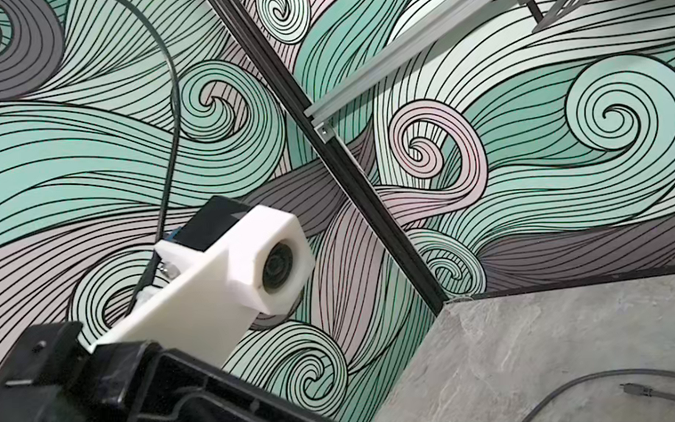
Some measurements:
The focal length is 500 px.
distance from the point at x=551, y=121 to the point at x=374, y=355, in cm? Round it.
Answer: roughly 45 cm
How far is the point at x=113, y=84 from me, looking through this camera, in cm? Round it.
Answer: roughly 70 cm
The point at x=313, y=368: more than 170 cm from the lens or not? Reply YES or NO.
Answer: NO
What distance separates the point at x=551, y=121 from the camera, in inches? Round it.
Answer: roughly 23 in
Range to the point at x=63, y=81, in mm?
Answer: roughly 667 mm
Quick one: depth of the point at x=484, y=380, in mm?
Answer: roughly 638 mm
